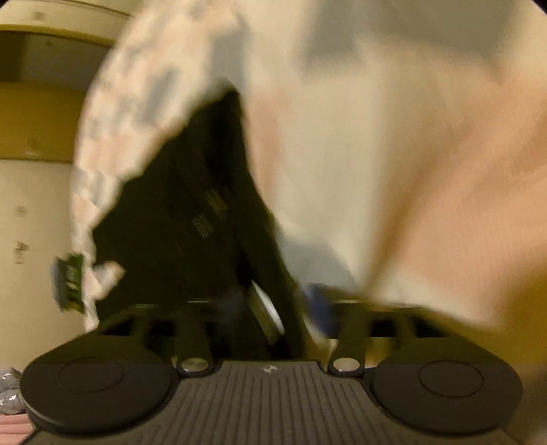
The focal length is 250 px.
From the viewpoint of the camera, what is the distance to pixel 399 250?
0.131 meters

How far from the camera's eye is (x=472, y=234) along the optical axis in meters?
0.091

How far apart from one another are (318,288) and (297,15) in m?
0.197

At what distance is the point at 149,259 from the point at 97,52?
368.5 centimetres

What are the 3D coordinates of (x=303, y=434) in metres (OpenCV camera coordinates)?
(0.006, 0.038, 0.037)

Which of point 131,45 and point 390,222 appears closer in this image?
point 390,222

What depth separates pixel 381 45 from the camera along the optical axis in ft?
0.295

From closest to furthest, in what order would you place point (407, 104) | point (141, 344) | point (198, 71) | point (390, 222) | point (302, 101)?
point (141, 344) → point (407, 104) → point (390, 222) → point (302, 101) → point (198, 71)

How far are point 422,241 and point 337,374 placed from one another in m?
0.093

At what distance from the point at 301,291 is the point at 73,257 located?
3.899 feet

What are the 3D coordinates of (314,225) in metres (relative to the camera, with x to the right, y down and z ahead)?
(0.031, -0.005, 0.179)

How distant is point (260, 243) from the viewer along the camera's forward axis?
19.9cm

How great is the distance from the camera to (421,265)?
116mm

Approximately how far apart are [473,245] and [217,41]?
363 mm

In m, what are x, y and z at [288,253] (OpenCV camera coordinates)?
(0.013, 0.016, 0.194)

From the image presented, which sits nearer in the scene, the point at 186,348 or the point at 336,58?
the point at 186,348

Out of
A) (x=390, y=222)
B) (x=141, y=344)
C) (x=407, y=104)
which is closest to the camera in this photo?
(x=141, y=344)

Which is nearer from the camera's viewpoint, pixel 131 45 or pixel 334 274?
pixel 334 274

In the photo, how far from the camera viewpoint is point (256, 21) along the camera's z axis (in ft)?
0.601

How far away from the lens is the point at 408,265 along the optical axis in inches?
4.88

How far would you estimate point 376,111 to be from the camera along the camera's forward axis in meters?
0.109

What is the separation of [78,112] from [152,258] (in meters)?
2.542

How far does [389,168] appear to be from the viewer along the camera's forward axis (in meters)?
0.119
